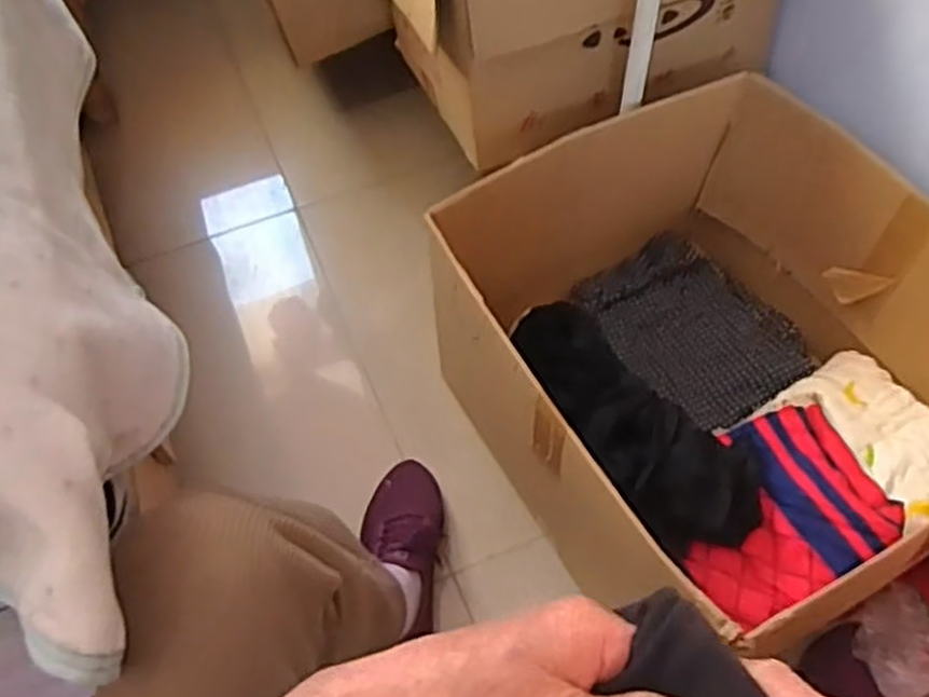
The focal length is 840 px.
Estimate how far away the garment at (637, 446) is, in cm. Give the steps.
Edges: (553, 302), (741, 545)
True size ≈ 31.6 cm
Apparent size = √((741 − 553)² + (545 − 302)²) = 307 px
Depth = focal length × true size ÷ apparent size = 840 × 31.6 ÷ 307 = 86.5 cm
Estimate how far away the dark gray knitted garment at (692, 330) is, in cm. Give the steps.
Edges: (610, 267), (769, 399)
True size ≈ 25.9 cm
Apparent size = √((769 − 610)² + (399 − 267)²) = 207 px
Depth = focal length × true size ÷ apparent size = 840 × 25.9 ÷ 207 = 105.1 cm
